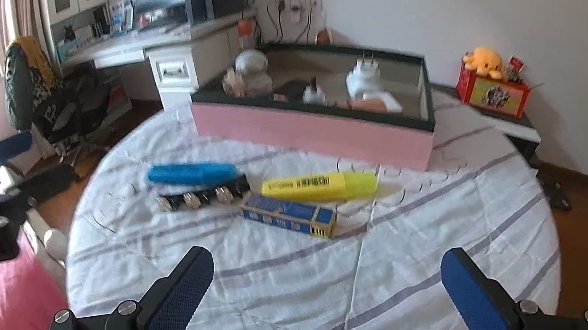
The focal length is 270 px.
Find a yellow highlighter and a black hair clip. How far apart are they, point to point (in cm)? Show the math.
Yellow highlighter: pixel (336, 186), depth ≈ 23.7 cm
Black hair clip: pixel (233, 190), depth ≈ 23.8 cm
Gap in the image plane ≈ 9.3 cm
Depth gap = 23.8 - 23.7 = 0.1 cm
Total distance = √(gap in the image plane² + depth gap²) = √(9.3² + 0.1²) = 9.3 cm
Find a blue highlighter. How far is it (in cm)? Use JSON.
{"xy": [174, 174], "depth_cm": 24.9}
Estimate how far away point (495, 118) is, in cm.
101.8
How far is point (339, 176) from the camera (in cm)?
24.4
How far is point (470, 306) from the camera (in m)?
0.08
